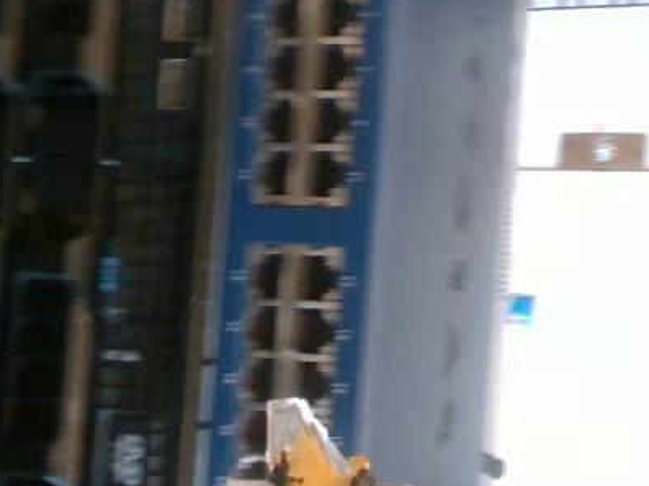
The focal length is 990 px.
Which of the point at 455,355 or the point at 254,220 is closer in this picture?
the point at 254,220

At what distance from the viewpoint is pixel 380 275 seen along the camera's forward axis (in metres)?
0.26

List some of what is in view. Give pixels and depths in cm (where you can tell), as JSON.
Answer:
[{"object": "clear plug", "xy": [293, 427]}, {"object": "blue switch", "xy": [360, 228], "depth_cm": 25.5}]

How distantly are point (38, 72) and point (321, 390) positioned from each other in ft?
0.38

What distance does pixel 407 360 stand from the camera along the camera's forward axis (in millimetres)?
294

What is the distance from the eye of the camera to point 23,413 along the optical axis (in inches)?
10.54

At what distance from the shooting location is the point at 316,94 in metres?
0.26

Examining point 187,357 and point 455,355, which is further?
point 455,355

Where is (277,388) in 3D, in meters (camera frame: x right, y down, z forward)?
(-0.012, 0.038, 0.259)

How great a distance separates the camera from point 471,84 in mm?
361

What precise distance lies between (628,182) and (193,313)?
8.624 ft

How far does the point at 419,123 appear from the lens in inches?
11.49

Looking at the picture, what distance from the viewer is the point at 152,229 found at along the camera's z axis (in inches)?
10.31

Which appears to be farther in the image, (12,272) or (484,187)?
(484,187)

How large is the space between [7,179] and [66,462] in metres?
0.08

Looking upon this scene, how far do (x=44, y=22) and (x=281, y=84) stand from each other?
0.07 m

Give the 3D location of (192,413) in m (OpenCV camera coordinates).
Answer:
(-0.035, 0.044, 0.258)

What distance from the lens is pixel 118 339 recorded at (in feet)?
0.86
